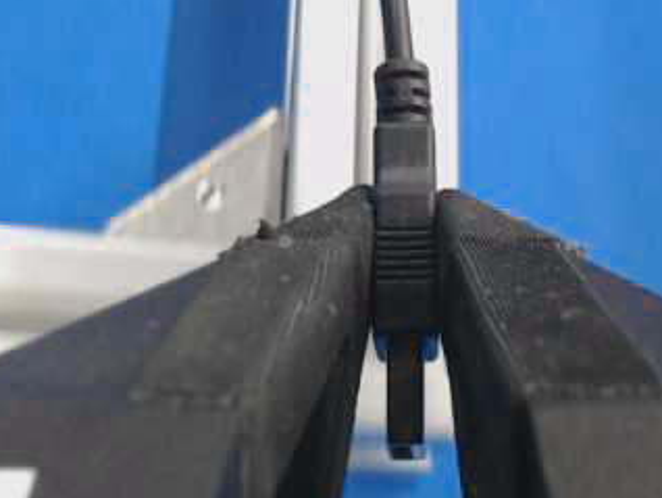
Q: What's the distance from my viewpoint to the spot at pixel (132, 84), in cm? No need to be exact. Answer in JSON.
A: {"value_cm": 26}
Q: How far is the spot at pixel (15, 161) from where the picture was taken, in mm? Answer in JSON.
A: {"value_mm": 250}
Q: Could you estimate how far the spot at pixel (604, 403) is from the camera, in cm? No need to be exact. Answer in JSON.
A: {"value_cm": 7}
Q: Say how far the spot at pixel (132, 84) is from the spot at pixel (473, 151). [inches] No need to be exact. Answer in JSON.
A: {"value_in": 3}
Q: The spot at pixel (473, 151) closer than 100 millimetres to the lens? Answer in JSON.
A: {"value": false}
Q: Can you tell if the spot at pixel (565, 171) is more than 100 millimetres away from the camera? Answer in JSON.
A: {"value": true}
